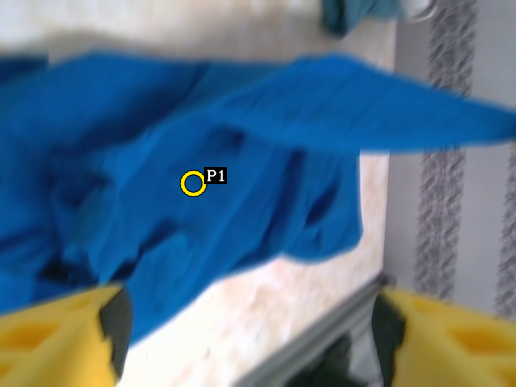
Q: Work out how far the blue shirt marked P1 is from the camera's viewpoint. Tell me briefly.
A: Looks like 26.7 cm.
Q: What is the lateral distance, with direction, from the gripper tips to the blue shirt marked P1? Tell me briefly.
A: That's 4.4 cm left.
